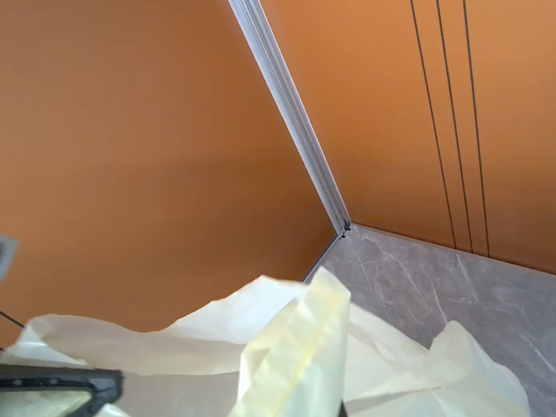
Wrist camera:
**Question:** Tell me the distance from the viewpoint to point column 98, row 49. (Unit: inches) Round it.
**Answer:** approx. 21 in

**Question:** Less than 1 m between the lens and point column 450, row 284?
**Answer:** yep

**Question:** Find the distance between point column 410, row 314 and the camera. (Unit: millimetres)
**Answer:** approx. 608 mm

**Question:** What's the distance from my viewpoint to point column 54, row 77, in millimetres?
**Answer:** approx. 497 mm

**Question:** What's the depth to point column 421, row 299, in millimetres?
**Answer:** approx. 617 mm

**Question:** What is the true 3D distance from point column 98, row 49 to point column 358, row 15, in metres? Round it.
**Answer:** approx. 0.42 m

